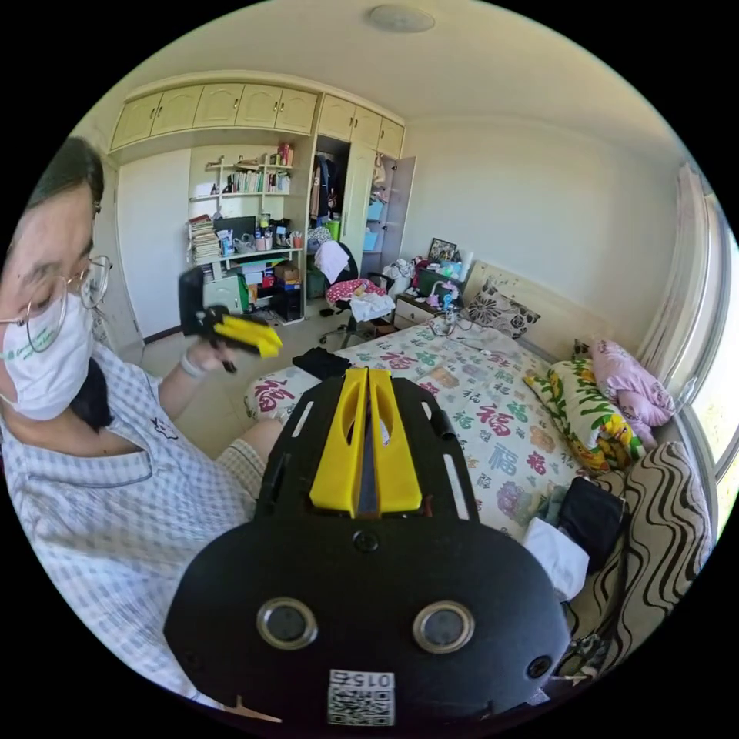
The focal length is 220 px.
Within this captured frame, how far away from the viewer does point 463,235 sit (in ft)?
6.322

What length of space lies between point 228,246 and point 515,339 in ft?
9.659

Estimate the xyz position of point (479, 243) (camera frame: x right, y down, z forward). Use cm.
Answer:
(113.5, -134.9, 184.0)

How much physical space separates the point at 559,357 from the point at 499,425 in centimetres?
136.7

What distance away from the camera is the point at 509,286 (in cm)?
174.5

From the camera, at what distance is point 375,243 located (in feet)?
8.921

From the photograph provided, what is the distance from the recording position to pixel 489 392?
1.146 metres

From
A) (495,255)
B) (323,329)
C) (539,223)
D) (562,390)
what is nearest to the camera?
(562,390)

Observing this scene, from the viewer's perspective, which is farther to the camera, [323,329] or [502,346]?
[323,329]

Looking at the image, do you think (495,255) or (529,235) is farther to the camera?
(495,255)

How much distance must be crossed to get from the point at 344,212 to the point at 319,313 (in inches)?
51.83

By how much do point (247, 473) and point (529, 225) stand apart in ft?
8.604

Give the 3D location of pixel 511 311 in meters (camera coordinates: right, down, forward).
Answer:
(1.268, -0.557, 1.646)

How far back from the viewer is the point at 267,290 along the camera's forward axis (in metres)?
2.443

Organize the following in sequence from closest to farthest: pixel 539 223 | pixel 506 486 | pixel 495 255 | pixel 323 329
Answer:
pixel 506 486 → pixel 539 223 → pixel 495 255 → pixel 323 329

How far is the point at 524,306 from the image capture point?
162.7 centimetres

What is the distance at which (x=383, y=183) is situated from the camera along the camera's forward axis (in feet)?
7.179

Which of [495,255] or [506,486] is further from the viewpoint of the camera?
[495,255]

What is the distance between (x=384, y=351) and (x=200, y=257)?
191.9 cm

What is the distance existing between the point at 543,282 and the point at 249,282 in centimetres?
307.4

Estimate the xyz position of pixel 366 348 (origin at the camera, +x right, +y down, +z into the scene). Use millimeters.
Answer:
(-25, -163, 1374)

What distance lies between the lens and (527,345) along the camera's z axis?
1697 mm

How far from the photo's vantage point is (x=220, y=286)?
69.89 inches
